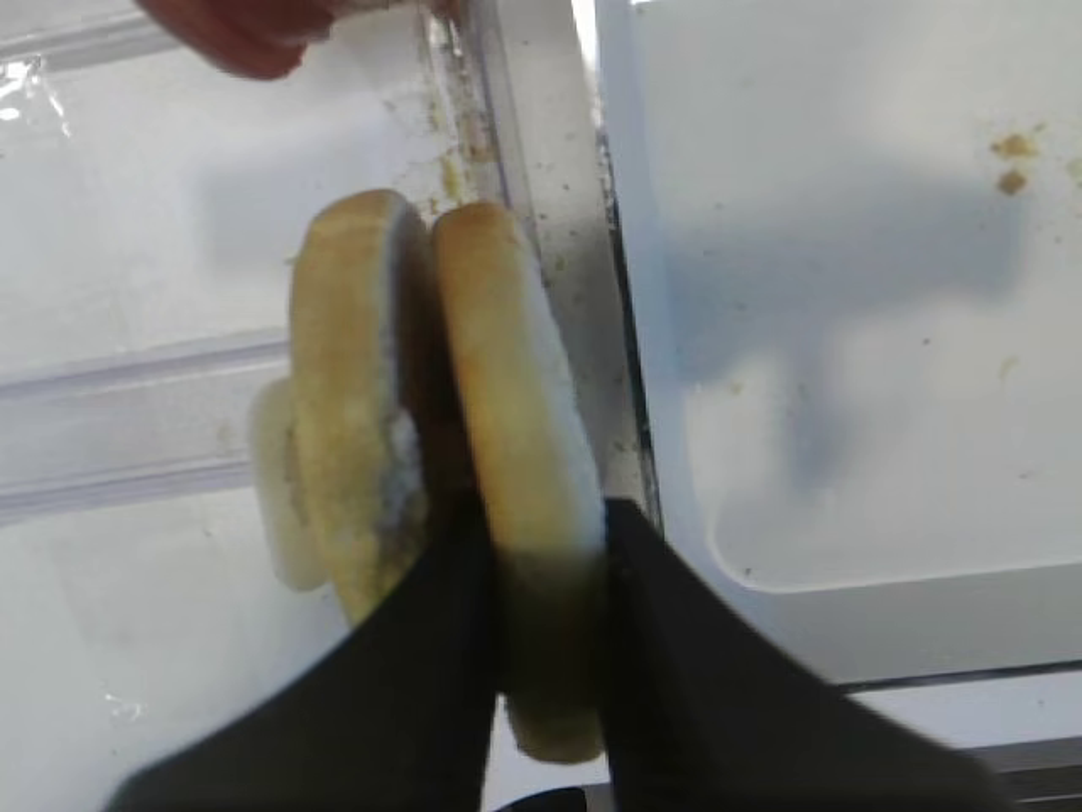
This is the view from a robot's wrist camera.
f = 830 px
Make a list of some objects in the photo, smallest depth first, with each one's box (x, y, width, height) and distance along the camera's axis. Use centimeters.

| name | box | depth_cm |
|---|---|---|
| white plastic tray | [598, 0, 484, 682] | 17.8 |
| clear plastic container | [0, 0, 499, 812] | 19.0 |
| white plastic tray | [0, 7, 468, 509] | 19.1 |

